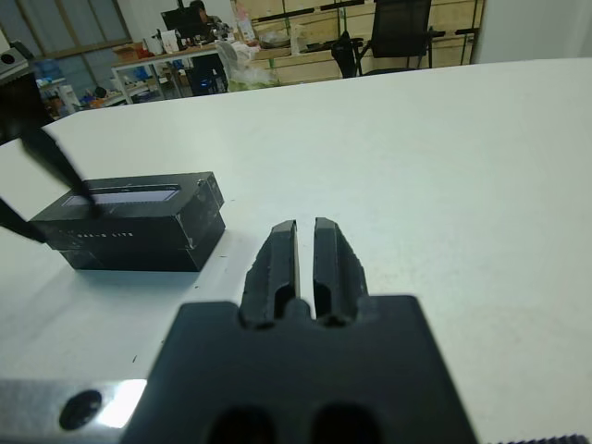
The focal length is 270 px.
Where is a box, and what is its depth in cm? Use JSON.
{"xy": [129, 242], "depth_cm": 17.0}
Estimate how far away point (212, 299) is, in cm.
16.0
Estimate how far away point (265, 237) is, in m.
0.199
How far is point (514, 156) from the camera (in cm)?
23.7
